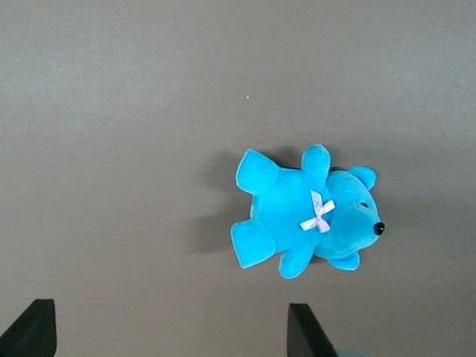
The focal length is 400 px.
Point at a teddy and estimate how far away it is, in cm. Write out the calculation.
Pixel: (314, 209)
Edge pixels: (249, 215), (375, 205)
Size in the image = √((375 − 249)² + (215 − 205)²) = 126 px
Actual size ≈ 16.5 cm
Depth = focal length × actual size ÷ size in the image = 400 × 16.5 ÷ 126 = 52.4 cm
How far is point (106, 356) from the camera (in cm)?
59.9
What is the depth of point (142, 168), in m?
0.55
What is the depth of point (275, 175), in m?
0.51
